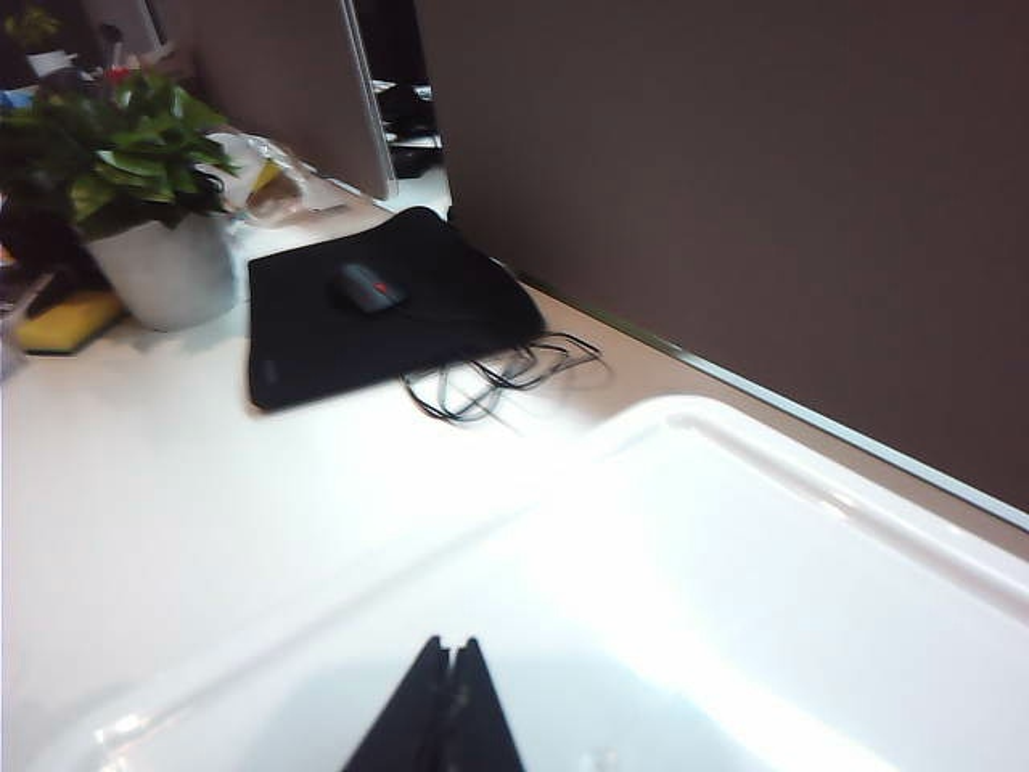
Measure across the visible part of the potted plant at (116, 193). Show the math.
Actual size ≈ 22.0 cm
Edge pixels: (115, 86), (118, 293)
Apparent size = √((118 − 115)² + (293 − 86)²) = 207 px
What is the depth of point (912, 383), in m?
0.471
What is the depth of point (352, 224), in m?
1.070
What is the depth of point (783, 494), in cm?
50.2
